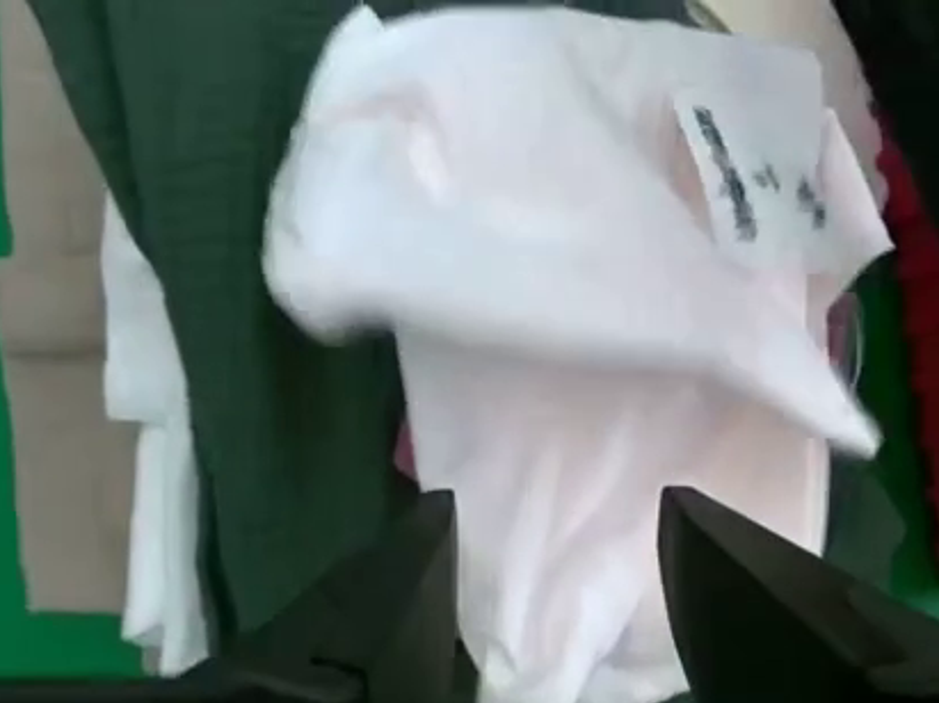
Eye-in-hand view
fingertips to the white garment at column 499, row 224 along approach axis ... 7.4 cm
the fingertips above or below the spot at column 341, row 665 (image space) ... above
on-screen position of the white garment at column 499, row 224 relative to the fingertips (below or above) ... above
